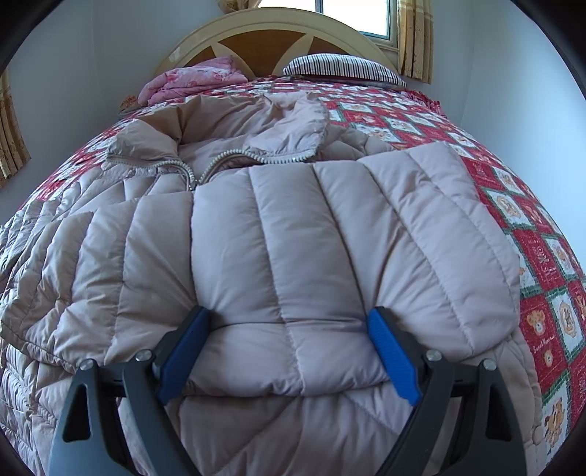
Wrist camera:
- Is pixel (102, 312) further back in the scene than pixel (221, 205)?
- no
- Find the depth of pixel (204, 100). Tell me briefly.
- Its depth is about 21.1 cm.
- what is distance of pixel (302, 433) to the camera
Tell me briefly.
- 6.6 cm.
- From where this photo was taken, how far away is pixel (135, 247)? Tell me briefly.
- I'd estimate 9.8 cm.
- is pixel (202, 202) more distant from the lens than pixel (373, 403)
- yes
